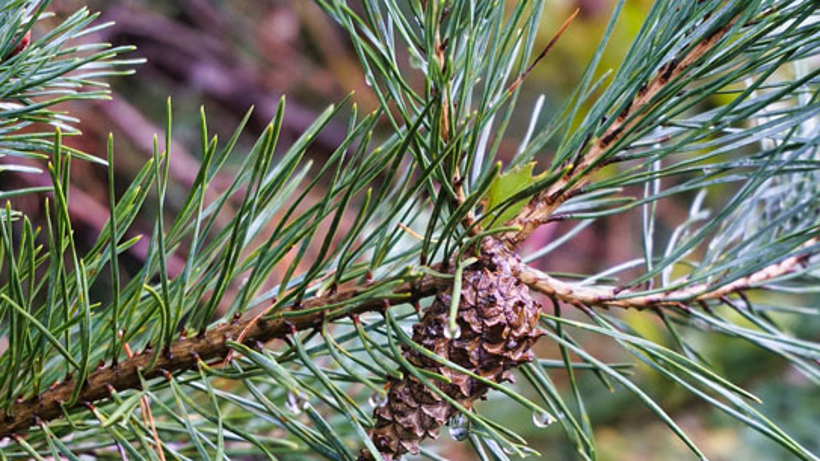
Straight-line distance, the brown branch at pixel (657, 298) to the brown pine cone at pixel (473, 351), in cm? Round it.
6cm
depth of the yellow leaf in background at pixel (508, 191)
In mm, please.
258mm
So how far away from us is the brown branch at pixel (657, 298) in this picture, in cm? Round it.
30cm
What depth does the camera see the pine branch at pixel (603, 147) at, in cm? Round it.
27cm
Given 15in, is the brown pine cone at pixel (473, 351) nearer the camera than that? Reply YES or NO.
YES
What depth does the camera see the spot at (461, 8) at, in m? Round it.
0.26m
